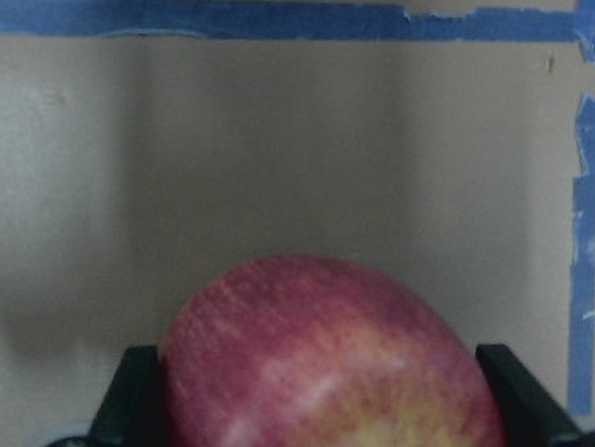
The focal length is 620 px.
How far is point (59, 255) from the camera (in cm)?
15.4
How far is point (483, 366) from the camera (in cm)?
14.2
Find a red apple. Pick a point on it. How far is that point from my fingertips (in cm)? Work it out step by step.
Where the fingertips would meet: pixel (314, 367), depth: about 16.0 cm
Red apple: pixel (306, 360), depth: about 12.9 cm
Forward = object depth - fingertip depth = 12.9 - 16.0 = -3.1 cm
Right of the fingertips: about -0.4 cm
Down from the fingertips: about -1.3 cm
Straight-line distance = sqrt(forward^2 + right^2 + down^2) = sqrt((-3.1)^2 + (-0.4)^2 + (-1.3)^2) = 3.4 cm
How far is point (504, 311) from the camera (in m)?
0.191
